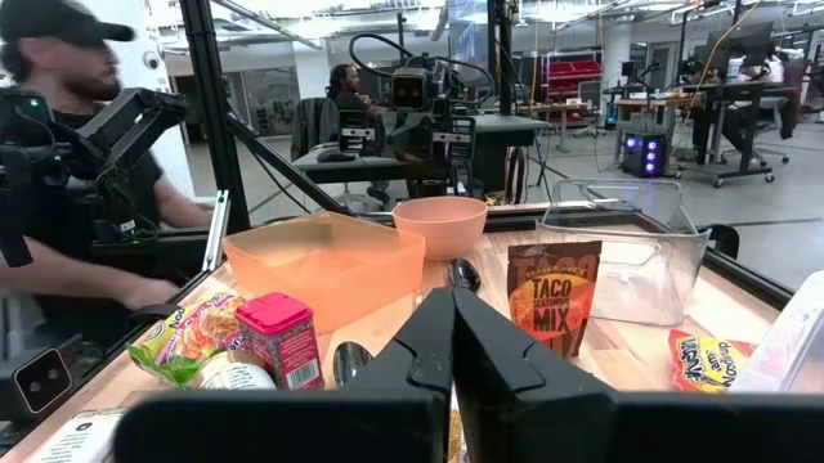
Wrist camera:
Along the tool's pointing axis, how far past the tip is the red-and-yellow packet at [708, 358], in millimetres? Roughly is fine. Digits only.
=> 173
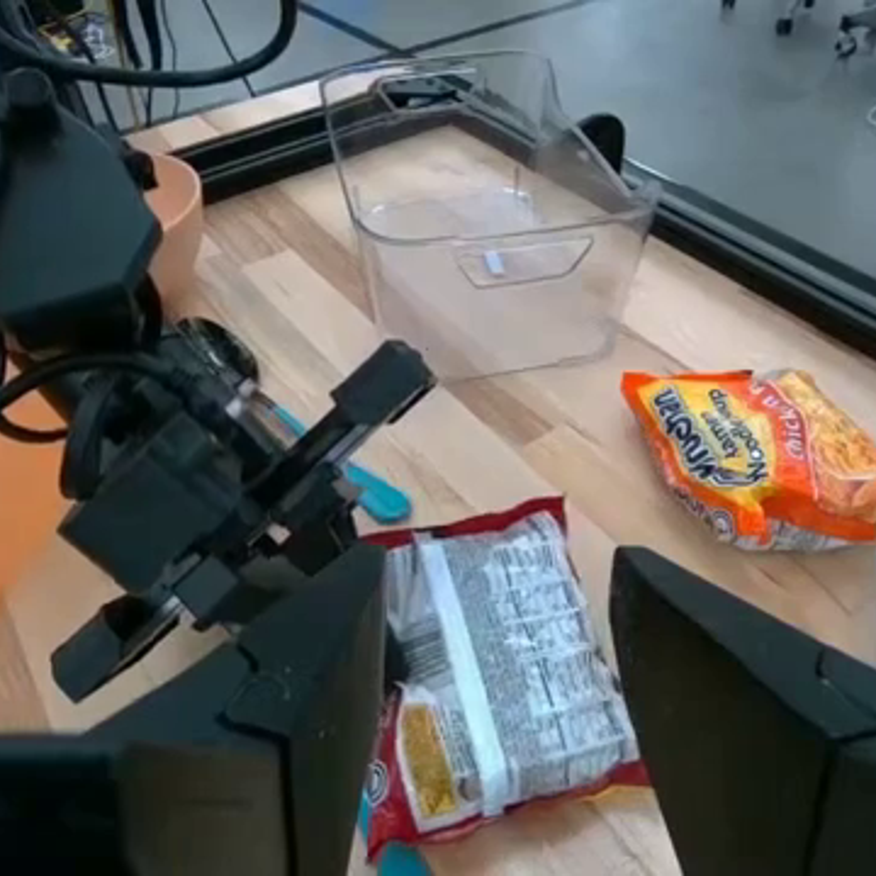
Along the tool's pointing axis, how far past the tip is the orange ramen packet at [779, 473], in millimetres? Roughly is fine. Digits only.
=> 239
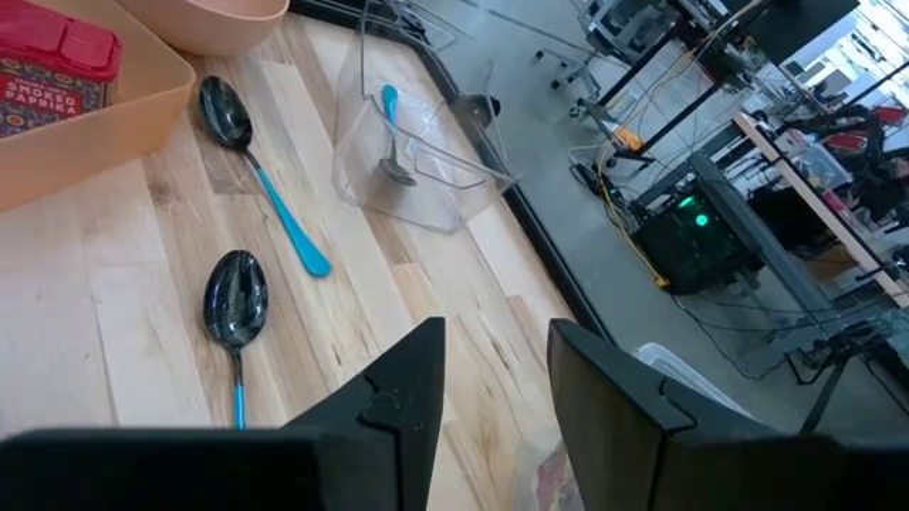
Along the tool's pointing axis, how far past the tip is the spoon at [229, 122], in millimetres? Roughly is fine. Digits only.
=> 318
